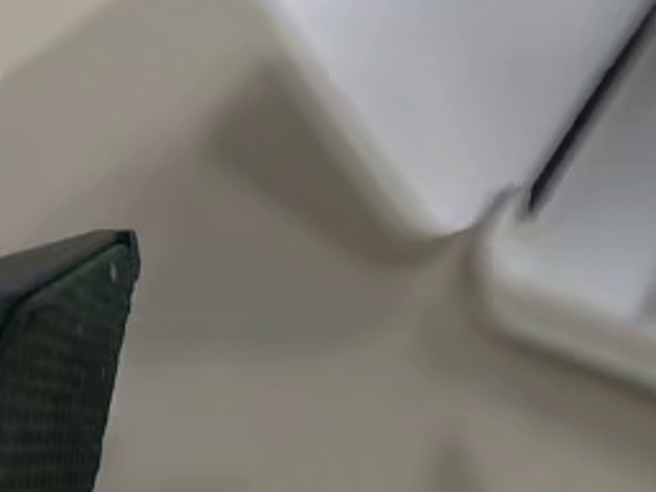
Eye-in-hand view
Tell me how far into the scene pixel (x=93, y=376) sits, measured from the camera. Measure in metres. ~0.091 m.
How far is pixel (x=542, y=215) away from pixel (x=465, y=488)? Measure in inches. ~3.4 in.
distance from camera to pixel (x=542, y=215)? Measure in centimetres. ~27.8 cm.
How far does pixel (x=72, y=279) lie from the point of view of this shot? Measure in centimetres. ~8.6 cm.
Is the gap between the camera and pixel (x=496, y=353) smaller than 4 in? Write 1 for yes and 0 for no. 0
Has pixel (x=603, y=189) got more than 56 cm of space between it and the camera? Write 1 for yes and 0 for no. 0
